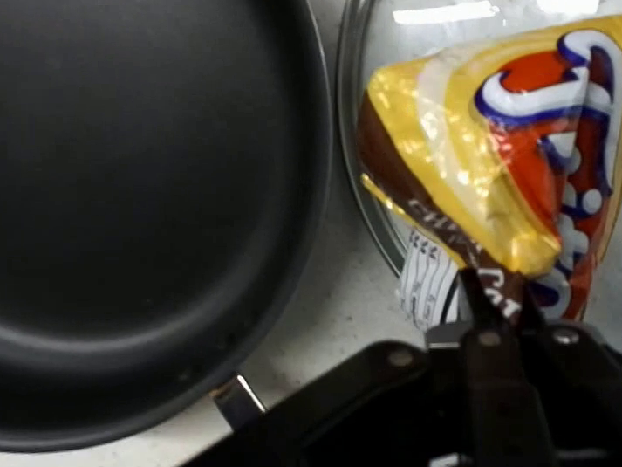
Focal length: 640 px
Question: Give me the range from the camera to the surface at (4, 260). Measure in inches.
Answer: 12.6

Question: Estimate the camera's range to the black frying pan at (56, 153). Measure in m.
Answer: 0.309

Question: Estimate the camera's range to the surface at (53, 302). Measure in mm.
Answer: 319

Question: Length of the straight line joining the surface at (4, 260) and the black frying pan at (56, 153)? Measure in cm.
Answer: 5.8

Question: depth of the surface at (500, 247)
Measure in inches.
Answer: 5.6

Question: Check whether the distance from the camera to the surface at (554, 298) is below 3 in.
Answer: nope

